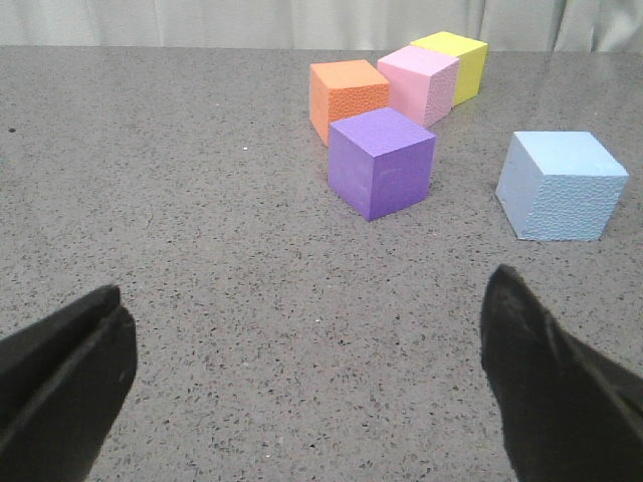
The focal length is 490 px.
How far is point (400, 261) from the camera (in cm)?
34.9
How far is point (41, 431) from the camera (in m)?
0.068
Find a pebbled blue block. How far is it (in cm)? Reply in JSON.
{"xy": [561, 183], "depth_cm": 33.8}
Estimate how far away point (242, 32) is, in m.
0.680
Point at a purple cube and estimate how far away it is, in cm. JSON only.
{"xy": [380, 158], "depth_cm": 35.2}
